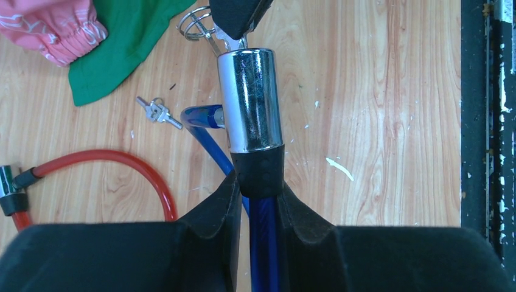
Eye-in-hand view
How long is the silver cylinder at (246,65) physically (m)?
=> 0.040 m
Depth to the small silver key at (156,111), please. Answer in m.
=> 0.304 m
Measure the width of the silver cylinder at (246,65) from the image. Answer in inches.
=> 0.9 in
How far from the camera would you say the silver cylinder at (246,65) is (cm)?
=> 10.1 cm
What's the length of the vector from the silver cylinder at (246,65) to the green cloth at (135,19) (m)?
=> 0.287 m
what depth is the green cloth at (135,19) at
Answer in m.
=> 0.314 m
